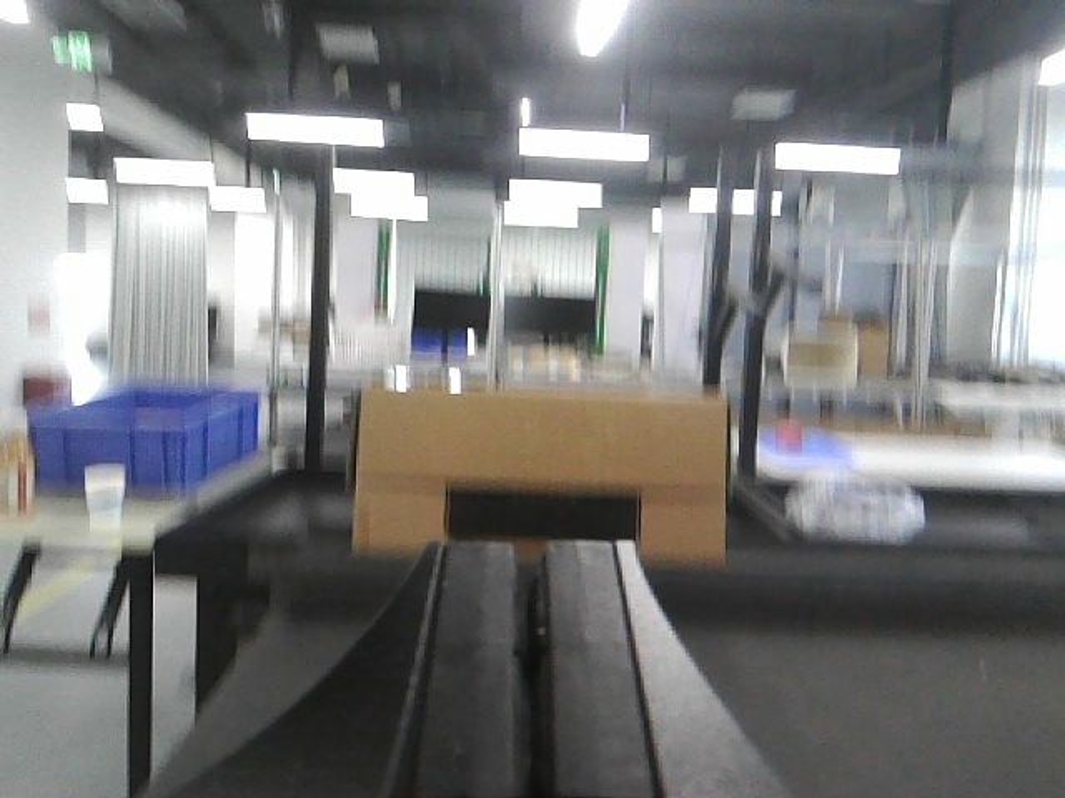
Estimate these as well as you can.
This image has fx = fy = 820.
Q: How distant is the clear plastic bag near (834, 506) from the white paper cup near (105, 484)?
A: 50.9 inches
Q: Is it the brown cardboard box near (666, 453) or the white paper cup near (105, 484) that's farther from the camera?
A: the white paper cup
